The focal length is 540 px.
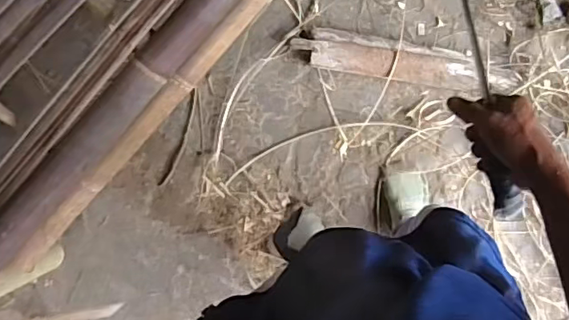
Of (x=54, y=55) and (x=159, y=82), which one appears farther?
(x=54, y=55)

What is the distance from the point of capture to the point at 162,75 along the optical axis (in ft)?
3.316

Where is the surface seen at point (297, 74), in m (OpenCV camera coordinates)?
(0.036, -0.204, 1.280)

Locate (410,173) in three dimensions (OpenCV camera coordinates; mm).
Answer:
(295, 31, 1231)

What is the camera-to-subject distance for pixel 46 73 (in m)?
1.332

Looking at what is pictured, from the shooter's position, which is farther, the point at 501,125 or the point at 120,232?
the point at 120,232

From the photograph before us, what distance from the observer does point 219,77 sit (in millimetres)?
1305

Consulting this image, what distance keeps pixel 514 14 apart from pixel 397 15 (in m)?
0.285

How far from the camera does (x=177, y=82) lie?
113.1cm

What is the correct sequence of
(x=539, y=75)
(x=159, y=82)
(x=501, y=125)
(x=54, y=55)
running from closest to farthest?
(x=501, y=125)
(x=159, y=82)
(x=539, y=75)
(x=54, y=55)

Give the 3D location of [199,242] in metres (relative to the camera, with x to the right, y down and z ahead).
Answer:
(-0.185, 0.188, 1.341)

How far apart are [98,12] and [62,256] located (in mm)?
627

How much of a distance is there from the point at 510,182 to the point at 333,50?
2.398ft

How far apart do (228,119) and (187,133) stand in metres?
0.102

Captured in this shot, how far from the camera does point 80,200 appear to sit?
121.0cm

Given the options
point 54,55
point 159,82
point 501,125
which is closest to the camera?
point 501,125

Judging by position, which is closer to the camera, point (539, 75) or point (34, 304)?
point (539, 75)

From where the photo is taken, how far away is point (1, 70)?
3.166 ft

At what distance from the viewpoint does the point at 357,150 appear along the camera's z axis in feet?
4.170

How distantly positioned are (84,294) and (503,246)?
3.189 ft

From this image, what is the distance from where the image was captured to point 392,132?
1248 millimetres

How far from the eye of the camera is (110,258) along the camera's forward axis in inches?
53.62

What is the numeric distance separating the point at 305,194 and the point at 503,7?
64.9 cm
